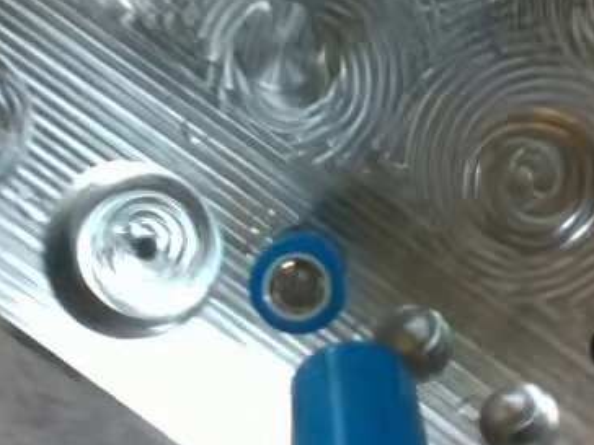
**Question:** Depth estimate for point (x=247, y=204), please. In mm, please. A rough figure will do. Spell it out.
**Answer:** Two hundred twenty-two millimetres

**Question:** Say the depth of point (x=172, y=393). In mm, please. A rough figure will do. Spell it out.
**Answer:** Two hundred twenty-five millimetres

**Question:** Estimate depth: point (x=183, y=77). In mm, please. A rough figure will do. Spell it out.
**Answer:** Two hundred twenty-two millimetres

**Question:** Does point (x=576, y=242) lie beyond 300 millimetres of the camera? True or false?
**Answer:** False

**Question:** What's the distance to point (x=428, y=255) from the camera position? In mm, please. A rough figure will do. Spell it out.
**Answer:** Two hundred twenty-two millimetres

